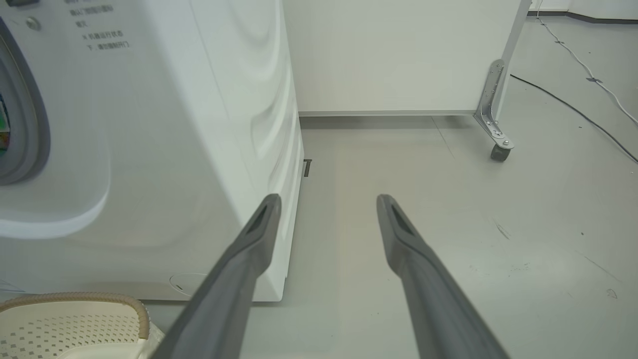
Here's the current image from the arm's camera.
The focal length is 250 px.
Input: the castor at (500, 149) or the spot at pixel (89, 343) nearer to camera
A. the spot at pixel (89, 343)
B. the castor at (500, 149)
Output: A.
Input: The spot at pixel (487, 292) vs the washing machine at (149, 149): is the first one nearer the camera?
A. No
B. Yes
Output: A.
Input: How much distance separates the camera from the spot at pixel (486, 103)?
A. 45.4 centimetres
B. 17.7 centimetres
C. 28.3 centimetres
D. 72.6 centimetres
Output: D.
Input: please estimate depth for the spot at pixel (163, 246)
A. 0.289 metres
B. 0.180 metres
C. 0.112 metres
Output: A.
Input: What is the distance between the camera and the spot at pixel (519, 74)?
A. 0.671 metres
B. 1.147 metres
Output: B.
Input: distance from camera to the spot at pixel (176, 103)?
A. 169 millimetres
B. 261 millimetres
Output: A.
